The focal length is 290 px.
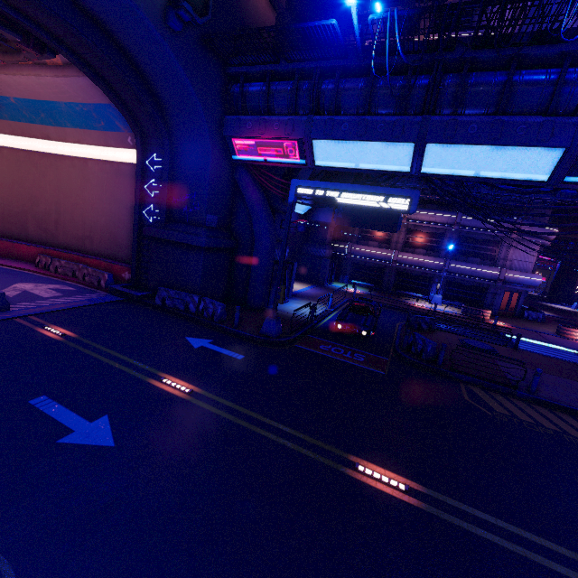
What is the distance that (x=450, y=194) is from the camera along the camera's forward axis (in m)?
12.9

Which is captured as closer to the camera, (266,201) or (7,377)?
(7,377)

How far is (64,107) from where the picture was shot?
17.1m

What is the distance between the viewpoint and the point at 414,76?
11.9 meters

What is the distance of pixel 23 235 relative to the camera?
2098 cm

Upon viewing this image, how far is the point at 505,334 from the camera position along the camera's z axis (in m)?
21.9

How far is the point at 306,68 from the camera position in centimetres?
1316

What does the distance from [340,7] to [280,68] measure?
16306mm

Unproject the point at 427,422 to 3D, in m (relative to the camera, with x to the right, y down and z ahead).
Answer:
(4.42, 4.25, 9.22)

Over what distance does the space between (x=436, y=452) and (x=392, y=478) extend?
198cm

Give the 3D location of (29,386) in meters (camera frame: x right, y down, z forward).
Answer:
(-7.10, 2.65, 7.90)

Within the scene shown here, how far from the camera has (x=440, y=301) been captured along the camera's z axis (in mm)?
29391

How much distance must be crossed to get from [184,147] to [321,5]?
19.1 meters

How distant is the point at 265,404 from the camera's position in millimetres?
8789

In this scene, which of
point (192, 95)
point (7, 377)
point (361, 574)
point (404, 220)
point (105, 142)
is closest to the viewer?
point (361, 574)

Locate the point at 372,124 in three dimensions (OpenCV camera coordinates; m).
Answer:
(3.59, -7.09, 12.43)

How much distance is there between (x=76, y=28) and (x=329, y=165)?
36.7 feet

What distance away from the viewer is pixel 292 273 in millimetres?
21609

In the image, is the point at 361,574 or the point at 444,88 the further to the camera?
the point at 444,88

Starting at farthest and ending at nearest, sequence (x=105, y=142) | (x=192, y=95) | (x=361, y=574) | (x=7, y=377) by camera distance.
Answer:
(x=105, y=142), (x=192, y=95), (x=7, y=377), (x=361, y=574)

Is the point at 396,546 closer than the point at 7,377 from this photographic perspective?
Yes

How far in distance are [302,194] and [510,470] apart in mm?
11483

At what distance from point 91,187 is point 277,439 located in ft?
67.0
